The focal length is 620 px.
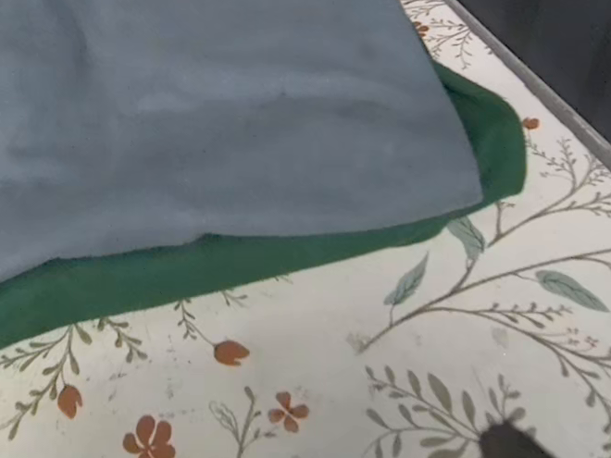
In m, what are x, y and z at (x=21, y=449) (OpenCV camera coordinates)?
(-0.093, 0.066, 0.203)

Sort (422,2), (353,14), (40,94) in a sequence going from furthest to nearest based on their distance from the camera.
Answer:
(422,2)
(353,14)
(40,94)

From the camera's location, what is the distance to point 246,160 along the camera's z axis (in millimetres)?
221

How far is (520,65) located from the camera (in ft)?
1.322

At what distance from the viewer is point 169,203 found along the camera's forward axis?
0.680 ft

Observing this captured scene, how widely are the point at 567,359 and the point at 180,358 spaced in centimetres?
12.9

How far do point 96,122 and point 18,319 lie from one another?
0.250ft

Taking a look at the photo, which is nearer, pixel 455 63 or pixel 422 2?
pixel 455 63

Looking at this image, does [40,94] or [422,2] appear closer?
[40,94]

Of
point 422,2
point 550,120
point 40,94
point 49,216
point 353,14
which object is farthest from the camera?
point 422,2

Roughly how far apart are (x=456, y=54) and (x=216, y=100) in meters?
0.146

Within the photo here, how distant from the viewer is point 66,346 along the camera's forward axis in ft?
0.733

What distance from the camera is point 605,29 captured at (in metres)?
0.343

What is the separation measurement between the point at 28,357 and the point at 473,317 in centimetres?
15.9

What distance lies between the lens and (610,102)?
1.173 ft

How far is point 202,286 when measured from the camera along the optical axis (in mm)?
229

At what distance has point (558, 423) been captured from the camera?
22.9 cm

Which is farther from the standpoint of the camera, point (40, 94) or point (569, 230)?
point (569, 230)

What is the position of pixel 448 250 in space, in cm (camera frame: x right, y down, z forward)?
(5.2, 0.5, 26.3)

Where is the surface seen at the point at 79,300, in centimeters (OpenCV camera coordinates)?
(-8.0, 2.3, 21.5)

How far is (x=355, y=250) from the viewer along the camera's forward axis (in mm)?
243

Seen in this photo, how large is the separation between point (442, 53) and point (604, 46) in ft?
0.267

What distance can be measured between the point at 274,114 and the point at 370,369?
0.090 meters
